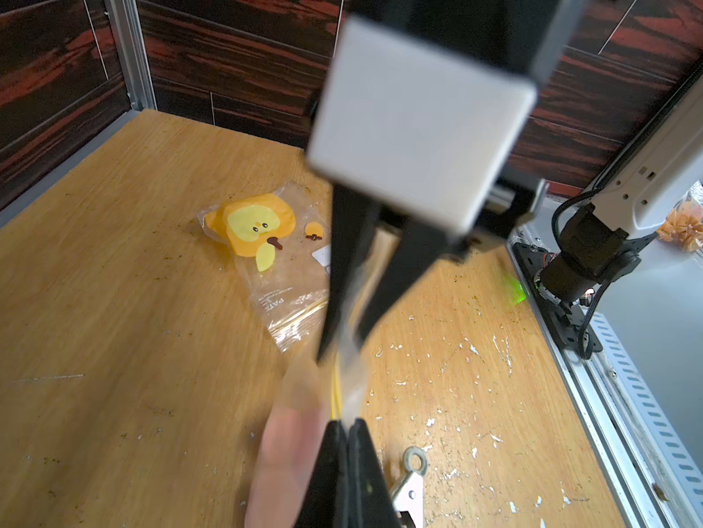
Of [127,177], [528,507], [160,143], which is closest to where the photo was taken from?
[528,507]

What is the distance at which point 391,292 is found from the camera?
128 millimetres

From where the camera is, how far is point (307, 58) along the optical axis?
0.54 m

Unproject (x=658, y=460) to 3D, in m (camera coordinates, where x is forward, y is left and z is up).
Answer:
(0.351, -0.356, -0.213)

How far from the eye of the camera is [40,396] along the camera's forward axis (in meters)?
0.24

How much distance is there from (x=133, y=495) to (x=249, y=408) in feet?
0.32

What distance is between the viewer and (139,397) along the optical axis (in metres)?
0.26

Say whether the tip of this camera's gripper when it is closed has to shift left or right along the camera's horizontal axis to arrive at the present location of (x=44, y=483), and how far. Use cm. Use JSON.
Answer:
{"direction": "left", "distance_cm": 22.2}

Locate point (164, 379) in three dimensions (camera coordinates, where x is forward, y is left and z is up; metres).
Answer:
(0.270, 0.176, -0.101)

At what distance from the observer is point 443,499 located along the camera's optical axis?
0.27 m

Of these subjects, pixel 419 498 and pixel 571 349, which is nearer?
pixel 419 498

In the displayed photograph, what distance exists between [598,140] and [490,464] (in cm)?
68.3

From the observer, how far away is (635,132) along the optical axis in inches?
25.34

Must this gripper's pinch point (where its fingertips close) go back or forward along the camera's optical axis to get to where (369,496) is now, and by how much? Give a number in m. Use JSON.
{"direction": "back", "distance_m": 0.028}

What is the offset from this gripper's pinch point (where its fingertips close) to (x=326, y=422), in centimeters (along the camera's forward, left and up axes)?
(0.5, 0.6, 0.1)

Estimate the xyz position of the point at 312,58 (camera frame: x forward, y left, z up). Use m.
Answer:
(0.538, 0.071, 0.348)

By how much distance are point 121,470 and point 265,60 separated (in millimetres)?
588

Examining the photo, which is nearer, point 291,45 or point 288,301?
point 288,301

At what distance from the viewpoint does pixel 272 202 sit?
0.42 metres

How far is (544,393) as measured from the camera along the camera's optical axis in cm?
37.6

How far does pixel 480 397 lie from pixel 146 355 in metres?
0.36

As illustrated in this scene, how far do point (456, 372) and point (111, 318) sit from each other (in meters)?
0.38

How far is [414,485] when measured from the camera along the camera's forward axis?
242 millimetres

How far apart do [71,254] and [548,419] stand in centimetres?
58.0

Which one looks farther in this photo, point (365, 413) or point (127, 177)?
point (127, 177)

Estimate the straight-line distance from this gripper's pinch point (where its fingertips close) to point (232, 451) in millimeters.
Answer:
210

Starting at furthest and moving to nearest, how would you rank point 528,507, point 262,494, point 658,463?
point 658,463, point 528,507, point 262,494
